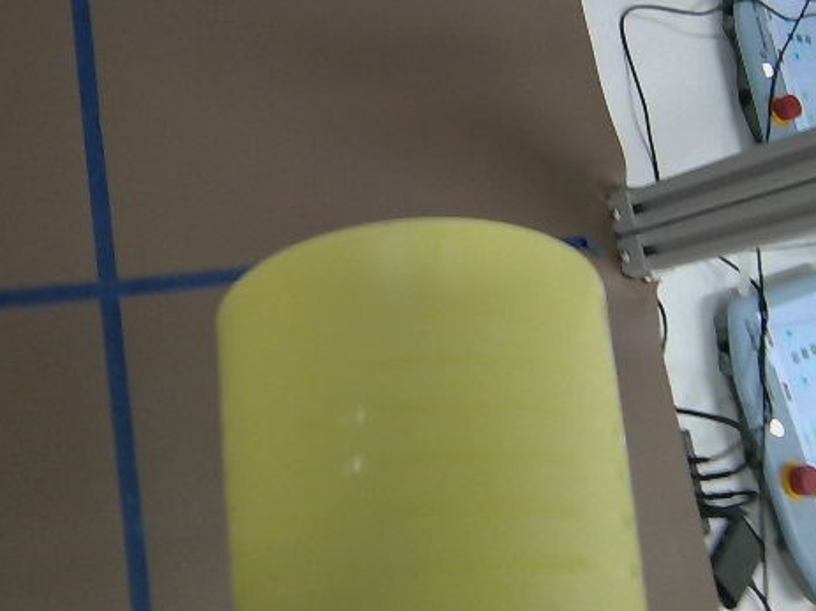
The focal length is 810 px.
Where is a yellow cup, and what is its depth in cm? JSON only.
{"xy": [425, 456], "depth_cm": 11.2}
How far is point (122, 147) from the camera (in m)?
0.449
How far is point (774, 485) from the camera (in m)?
0.745
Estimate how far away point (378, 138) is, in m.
0.534
